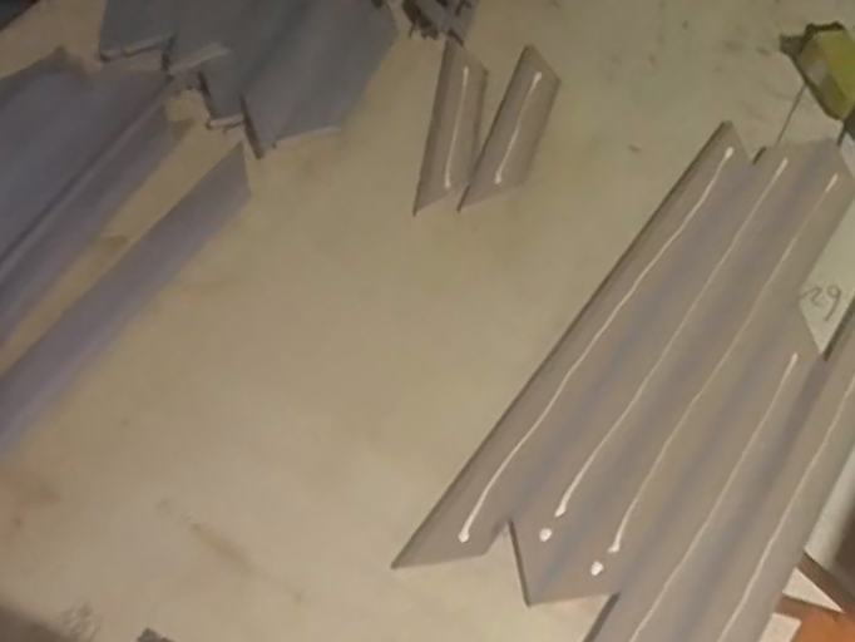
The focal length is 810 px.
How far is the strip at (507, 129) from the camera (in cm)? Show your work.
Edges: (532, 46), (466, 207)
True size ~ 16.2 cm
Size in pixels = sqrt((532 - 466)**2 + (207 - 46)**2) = 174 px
Depth = focal length * true size / size in pixels = 810 * 16.2 / 174 = 75.4 cm
